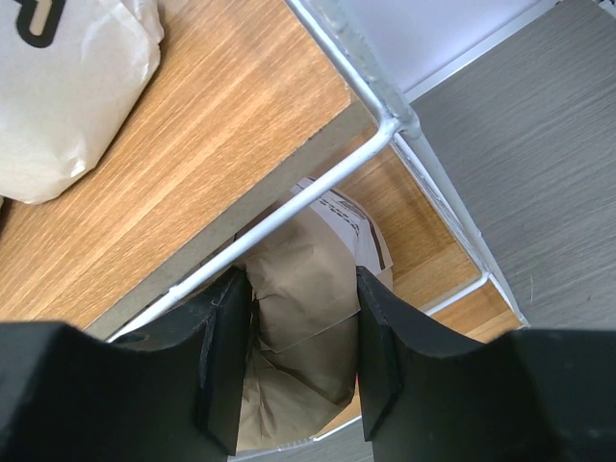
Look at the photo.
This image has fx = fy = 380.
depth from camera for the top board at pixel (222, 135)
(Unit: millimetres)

About 87 mm from the camera.

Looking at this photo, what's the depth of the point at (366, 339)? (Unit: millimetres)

The point at (366, 339) sits about 118 mm away.

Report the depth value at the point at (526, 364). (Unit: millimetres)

Close to 38 mm.

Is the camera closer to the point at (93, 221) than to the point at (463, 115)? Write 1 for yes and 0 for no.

1

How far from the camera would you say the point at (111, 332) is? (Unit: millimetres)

That's 100 mm.

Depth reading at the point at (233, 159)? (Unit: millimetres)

83 mm, roughly.

